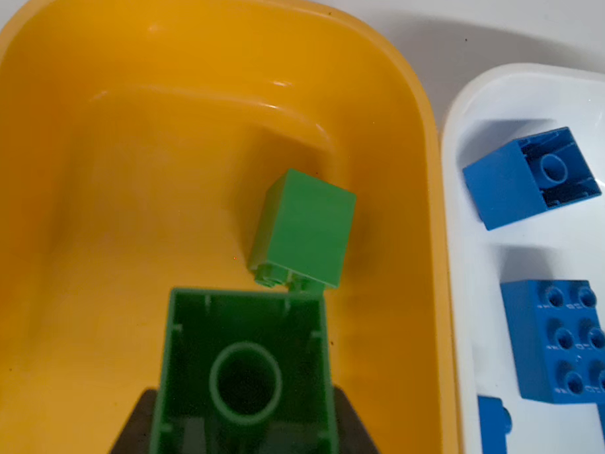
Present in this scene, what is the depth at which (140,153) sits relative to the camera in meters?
0.20

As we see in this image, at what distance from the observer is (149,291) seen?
0.19m

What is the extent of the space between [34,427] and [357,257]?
0.480 ft

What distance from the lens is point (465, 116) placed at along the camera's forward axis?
0.19 metres

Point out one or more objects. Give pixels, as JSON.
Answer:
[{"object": "green brick", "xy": [245, 335]}]

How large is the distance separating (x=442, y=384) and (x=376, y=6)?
0.656 ft

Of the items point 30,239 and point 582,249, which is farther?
point 582,249

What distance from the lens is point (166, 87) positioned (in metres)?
0.20

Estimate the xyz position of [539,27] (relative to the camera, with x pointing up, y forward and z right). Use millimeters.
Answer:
(120, 293, 149)

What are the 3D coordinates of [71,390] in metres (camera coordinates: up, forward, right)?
(-0.060, 0.177, -0.093)

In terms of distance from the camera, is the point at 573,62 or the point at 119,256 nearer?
the point at 119,256

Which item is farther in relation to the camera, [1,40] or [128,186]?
[128,186]

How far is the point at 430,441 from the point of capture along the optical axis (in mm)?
157

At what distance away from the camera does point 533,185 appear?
208 mm

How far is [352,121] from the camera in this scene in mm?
208

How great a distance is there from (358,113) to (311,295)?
0.13 metres

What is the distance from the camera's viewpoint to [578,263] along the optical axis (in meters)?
0.26

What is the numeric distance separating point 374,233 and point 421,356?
53 millimetres
